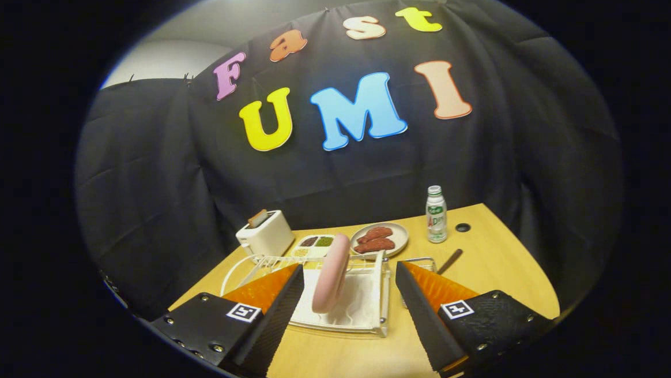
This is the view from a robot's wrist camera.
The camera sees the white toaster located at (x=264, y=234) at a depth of 63.1cm.
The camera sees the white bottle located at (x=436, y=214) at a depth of 46.7cm.
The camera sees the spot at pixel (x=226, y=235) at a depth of 105.7cm.
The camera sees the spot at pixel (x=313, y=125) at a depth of 74.0cm.
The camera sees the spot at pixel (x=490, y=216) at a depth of 51.5cm.
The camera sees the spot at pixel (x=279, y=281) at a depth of 11.3cm.
